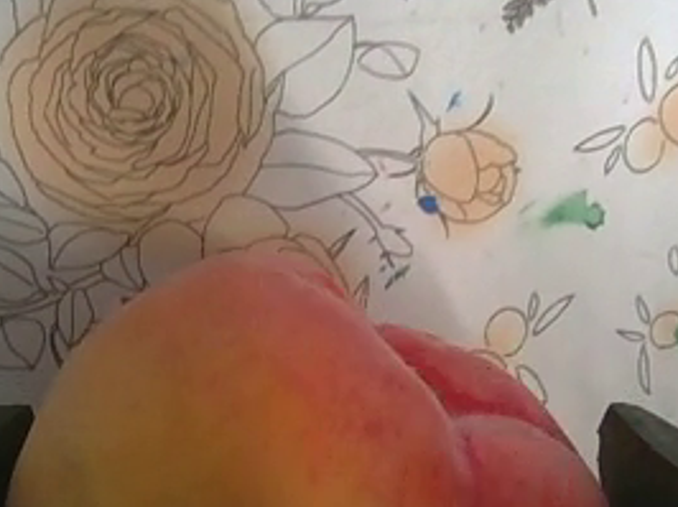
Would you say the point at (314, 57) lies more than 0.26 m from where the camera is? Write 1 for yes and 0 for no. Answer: 0
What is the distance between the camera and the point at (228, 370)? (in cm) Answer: 10.7 cm
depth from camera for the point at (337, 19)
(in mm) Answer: 154 mm
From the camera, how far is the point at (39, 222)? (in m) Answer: 0.148 m
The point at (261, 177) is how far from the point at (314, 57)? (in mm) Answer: 20 mm
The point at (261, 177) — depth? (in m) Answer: 0.158 m
